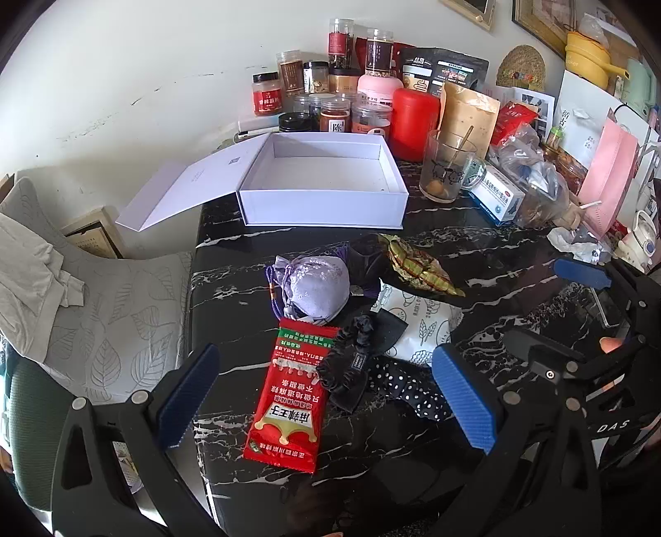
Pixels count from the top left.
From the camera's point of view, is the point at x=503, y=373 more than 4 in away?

Yes.

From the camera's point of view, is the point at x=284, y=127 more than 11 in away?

Yes.

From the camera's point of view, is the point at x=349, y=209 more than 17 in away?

No.

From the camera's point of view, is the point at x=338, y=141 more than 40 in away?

No.

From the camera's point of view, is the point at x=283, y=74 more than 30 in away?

No.

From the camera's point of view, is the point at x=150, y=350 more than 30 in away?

No.

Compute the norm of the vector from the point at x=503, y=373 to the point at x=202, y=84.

31.6 in.

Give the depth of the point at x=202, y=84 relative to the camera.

18.0 in.

